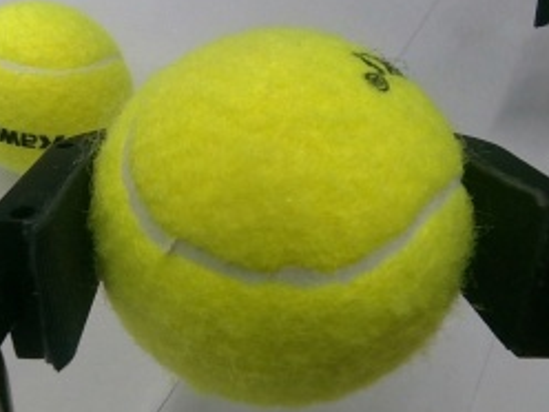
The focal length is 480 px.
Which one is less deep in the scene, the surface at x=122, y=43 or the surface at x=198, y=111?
surface at x=198, y=111
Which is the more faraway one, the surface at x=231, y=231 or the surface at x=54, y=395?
surface at x=54, y=395
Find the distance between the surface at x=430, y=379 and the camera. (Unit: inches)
7
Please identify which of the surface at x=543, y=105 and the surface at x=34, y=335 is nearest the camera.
surface at x=34, y=335
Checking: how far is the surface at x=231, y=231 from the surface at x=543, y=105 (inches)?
10
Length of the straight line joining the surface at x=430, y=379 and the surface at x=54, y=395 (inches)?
5
